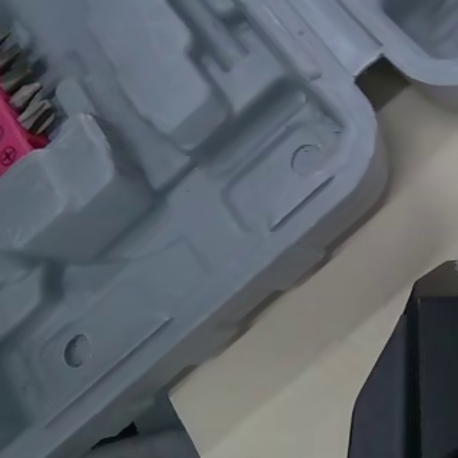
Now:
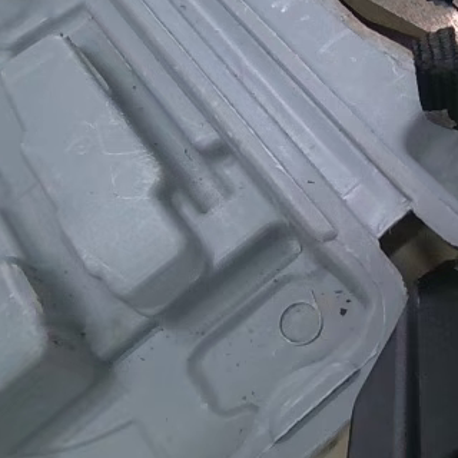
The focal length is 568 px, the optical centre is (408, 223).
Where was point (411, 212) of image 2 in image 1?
[382, 55]
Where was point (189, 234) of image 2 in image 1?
[214, 86]
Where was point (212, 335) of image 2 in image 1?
[236, 166]
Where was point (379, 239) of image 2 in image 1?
[355, 77]
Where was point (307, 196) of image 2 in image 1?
[302, 50]
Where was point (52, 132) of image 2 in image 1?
[109, 10]
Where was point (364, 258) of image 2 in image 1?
[342, 92]
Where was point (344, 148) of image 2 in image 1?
[333, 10]
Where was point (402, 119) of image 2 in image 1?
out of view
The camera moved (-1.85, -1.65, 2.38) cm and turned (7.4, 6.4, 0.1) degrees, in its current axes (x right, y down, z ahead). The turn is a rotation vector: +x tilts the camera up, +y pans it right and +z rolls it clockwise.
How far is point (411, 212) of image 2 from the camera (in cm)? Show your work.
Match in image 1: (382, 55)
Lens distortion: small
With the camera's turn undone = (382, 55) rotated by (-7.4, -6.4, -0.1) degrees = (319, 131)
Shift in x = 319 − 411 = -92 px
Pixels from centre = 319 − 408 = -89 px
Depth = (focal length × move right − pixels from centre × move ahead) ÷ shift = (568 × (-1.85) − (-89) × 2.38) ÷ (-92) = (-1050.8 − (-211.82)) ÷ (-92) = -838.98 ÷ (-92) = 9.1 cm
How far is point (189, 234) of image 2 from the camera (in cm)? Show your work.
Match in image 1: (214, 86)
Lens distortion: small
With the camera's turn undone = (214, 86) rotated by (-7.4, -6.4, -0.1) degrees = (145, 158)
Shift in y = 158 − 234 = -76 px
Pixels from centre = 158 − 223 = -65 px
Depth = (focal length × move down − pixels from centre × move ahead) ÷ shift = (568 × (-1.65) − (-65) × 2.38) ÷ (-76) = (-937.2 − (-154.7)) ÷ (-76) = -782.5 ÷ (-76) = 10.3 cm
